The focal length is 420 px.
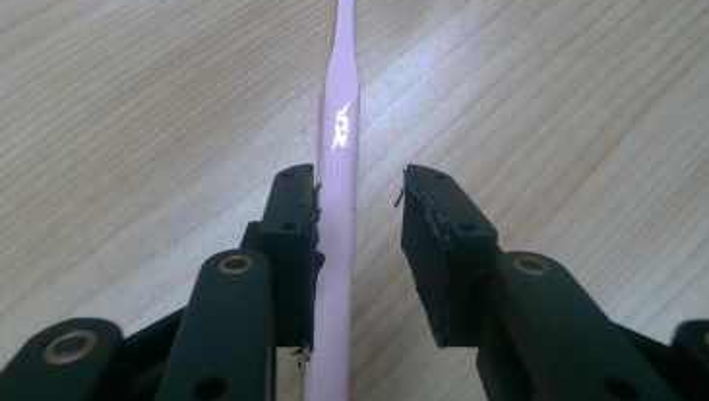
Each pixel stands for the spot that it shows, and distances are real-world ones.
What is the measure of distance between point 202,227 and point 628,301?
140mm

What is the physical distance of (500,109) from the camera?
0.153 metres

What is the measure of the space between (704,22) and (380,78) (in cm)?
13.1

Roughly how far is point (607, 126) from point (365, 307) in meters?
0.109

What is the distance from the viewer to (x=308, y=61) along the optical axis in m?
0.149

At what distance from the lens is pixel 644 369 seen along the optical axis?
0.180ft

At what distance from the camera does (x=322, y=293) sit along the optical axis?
12.8cm

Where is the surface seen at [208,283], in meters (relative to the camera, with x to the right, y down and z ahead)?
(-0.024, 0.014, 0.068)

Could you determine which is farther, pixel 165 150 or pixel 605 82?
pixel 605 82

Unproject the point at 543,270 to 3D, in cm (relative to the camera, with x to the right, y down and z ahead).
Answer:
(3.3, 1.2, 7.6)

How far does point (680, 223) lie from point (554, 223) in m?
0.045

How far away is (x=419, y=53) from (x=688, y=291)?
0.397 ft

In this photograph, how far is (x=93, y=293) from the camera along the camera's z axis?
122 mm

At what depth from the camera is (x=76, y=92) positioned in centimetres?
13.7

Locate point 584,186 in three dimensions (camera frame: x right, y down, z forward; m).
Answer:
(0.079, -0.005, 0.149)

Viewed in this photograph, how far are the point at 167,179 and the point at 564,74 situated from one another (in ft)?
0.478

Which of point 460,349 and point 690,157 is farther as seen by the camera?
point 690,157

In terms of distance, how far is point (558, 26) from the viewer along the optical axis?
165 mm

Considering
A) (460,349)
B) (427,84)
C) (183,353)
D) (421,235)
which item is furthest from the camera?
(427,84)

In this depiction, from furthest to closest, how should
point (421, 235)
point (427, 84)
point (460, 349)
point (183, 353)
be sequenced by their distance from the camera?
point (427, 84) > point (460, 349) > point (421, 235) > point (183, 353)

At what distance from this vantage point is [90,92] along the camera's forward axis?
0.138 m

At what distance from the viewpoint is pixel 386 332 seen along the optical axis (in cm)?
12.9
